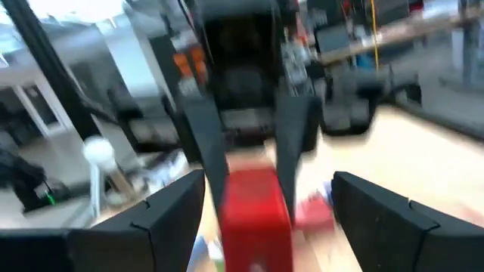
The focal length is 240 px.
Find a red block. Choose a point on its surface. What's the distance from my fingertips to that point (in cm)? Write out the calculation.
Where the fingertips would meet: pixel (266, 178), depth ~ 10.9 cm
Red block: pixel (254, 216), depth ~ 9.2 cm
Forward = object depth - fingertip depth = 9.2 - 10.9 = -1.7 cm
Right of the fingertips ~ -0.6 cm
Down from the fingertips ~ 1.1 cm
Total distance = sqrt(forward**2 + right**2 + down**2) = sqrt((-1.7)**2 + (-0.6)**2 + 1.1**2) = 2.1 cm
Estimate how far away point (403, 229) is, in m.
0.063
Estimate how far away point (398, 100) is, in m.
0.579
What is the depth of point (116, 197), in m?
0.555
